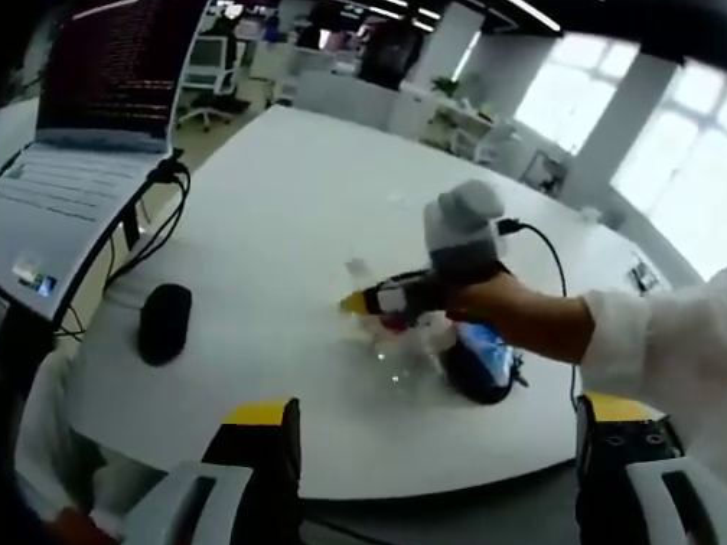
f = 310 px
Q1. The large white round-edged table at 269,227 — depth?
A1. I'd say 500 mm.

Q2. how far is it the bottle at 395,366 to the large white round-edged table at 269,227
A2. About 308 mm.

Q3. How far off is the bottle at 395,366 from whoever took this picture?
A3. The camera is 370 mm from the bottle at 395,366.

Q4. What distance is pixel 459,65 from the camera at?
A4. About 4566 mm from the camera.

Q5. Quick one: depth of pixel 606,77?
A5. That's 2144 mm.

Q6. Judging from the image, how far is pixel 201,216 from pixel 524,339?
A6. My estimate is 503 mm.

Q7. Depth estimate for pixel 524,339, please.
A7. Estimated at 228 mm.

